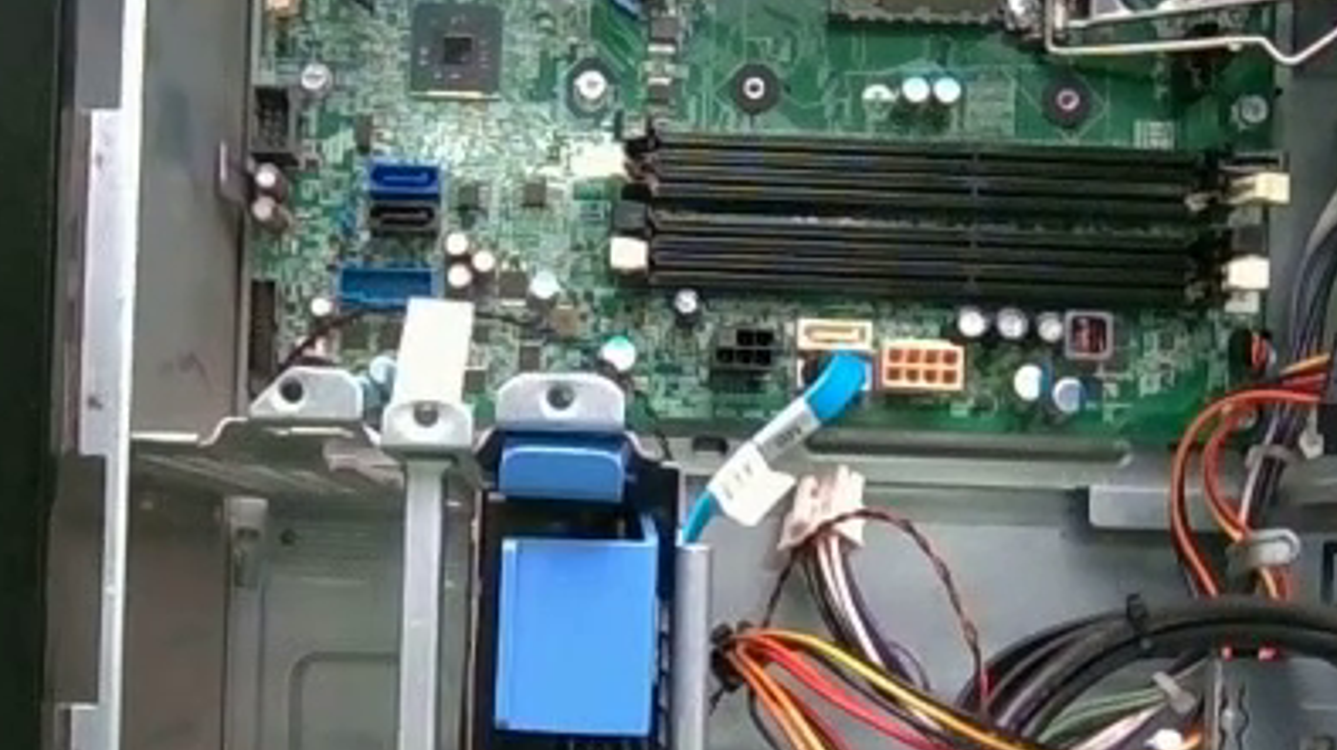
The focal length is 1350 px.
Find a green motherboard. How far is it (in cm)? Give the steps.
Position in the image: (768, 8)
Opposite edges: (255, 75), (1273, 91)
Span in pixels = √((1273 − 255)² + (91 − 75)²) = 1018 px
Actual span ≈ 24.4 cm
Distance from the camera = focal length × actual span ÷ span in pixels = 1350 × 24.4 ÷ 1018 = 32.4 cm
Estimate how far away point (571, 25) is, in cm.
32.1
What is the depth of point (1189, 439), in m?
0.304
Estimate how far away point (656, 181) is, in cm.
31.3
